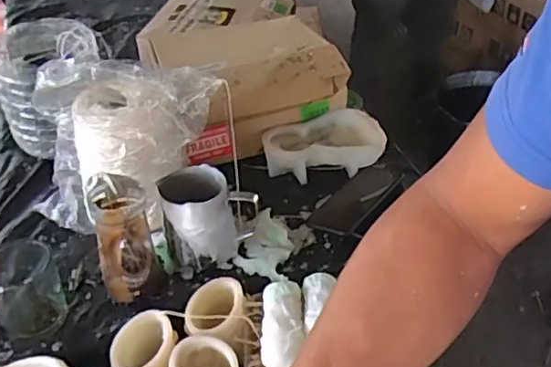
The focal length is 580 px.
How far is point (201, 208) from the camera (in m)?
0.692
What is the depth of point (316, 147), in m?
0.878
